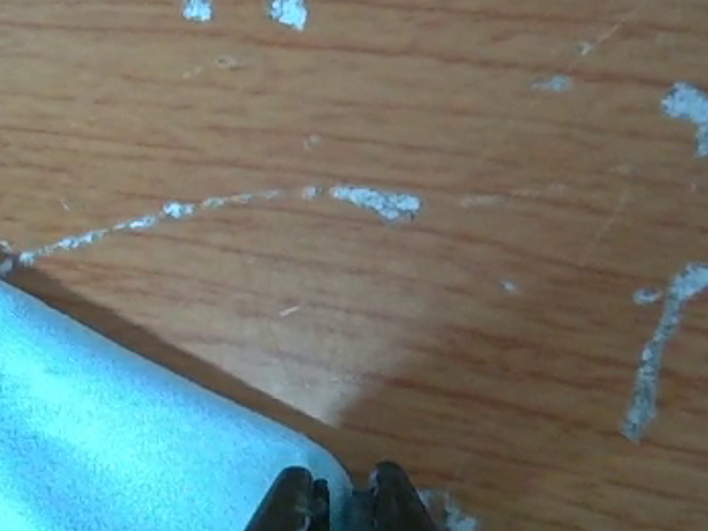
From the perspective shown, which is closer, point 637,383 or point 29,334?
point 637,383

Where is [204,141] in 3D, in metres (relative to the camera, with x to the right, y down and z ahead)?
(-0.019, -0.016, 0.098)

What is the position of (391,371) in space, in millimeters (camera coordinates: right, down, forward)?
(4, 12, 95)

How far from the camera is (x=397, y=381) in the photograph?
95mm

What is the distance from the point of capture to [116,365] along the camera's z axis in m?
0.11

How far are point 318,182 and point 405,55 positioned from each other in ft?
0.06

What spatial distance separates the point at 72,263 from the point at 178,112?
0.03 m

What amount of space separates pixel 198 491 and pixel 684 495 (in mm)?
58

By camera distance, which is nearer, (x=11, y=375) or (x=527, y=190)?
(x=527, y=190)

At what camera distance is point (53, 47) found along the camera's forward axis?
10.3 cm

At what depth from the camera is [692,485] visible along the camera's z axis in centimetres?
8.7

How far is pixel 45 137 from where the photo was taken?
106 millimetres

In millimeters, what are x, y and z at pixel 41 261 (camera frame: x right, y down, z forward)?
(-44, -1, 109)

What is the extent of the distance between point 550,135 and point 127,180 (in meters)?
0.05

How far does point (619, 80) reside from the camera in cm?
8.2

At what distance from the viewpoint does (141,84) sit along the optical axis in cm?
10.0

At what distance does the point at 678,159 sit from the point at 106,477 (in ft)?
0.27

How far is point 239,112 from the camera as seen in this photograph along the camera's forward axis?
9.6cm

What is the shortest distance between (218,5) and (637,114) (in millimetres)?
50

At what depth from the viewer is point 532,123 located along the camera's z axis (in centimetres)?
8.5

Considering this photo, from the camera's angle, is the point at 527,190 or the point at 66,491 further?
the point at 66,491
